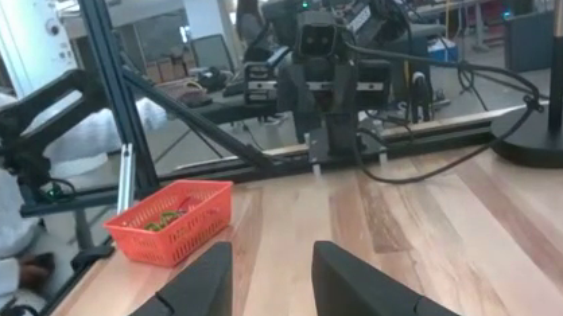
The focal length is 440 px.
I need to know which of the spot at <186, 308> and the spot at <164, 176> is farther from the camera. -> The spot at <164, 176> is the farther one.
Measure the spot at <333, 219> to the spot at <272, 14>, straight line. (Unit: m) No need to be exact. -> 0.29 m
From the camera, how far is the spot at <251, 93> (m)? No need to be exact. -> Looks like 0.59 m.
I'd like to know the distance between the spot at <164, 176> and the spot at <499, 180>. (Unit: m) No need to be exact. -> That's roughly 0.55 m.
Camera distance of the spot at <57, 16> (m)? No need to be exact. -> 3.63 m from the camera.
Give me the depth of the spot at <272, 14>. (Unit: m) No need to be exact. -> Depth: 0.60 m.
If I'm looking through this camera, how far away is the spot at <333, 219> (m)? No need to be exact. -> 0.56 m from the camera.
